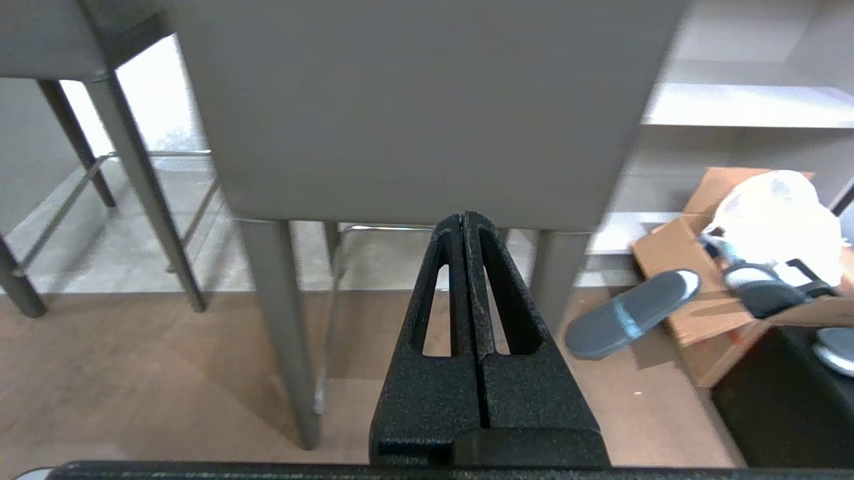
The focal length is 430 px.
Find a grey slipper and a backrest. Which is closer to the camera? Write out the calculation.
Grey slipper: pixel (606, 329), depth: about 91.6 cm
Backrest: pixel (398, 111), depth: about 32.9 cm
Compare the depths: 32.9 < 91.6
Closer to the camera: backrest
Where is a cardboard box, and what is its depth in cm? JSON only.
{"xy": [716, 331], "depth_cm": 79.2}
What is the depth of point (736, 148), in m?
1.27
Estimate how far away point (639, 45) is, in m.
0.30
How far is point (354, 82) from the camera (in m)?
0.31
